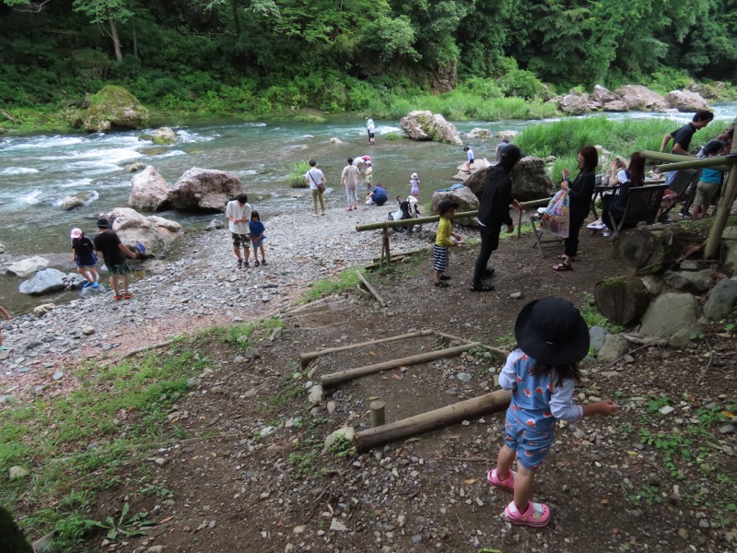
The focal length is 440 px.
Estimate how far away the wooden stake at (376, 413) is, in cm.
344.3
